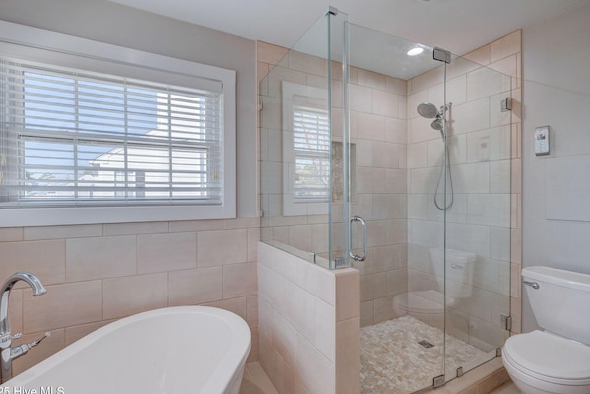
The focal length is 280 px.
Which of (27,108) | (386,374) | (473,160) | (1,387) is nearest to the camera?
(1,387)

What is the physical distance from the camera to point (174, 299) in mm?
1849

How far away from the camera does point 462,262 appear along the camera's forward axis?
2256 mm

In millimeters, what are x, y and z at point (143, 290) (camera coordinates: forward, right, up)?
(1764, -979, -602)

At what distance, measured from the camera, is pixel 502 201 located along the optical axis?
2.14 m

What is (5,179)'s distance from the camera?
1454mm

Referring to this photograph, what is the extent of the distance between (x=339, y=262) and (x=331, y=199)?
1.04 ft

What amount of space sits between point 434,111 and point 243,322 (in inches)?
82.8

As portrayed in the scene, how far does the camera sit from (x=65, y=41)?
1.56 m

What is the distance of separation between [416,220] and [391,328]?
0.93 metres

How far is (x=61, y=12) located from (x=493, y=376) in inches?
139

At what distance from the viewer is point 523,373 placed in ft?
4.63

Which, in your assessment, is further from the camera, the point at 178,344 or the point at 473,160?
the point at 473,160

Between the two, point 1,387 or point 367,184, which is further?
point 367,184

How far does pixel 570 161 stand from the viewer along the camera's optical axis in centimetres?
178

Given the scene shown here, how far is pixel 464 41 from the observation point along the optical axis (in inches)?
85.7

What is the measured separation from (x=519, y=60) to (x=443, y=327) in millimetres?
2090

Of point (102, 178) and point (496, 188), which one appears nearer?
point (102, 178)

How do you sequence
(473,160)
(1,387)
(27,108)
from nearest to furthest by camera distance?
(1,387) < (27,108) < (473,160)

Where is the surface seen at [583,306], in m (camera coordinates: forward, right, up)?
(1.55, 1.60, -0.61)

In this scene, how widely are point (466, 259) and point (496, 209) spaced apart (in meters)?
0.46

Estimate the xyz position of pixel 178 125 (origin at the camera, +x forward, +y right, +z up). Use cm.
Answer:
(189, -80, 49)

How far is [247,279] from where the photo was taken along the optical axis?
2080mm
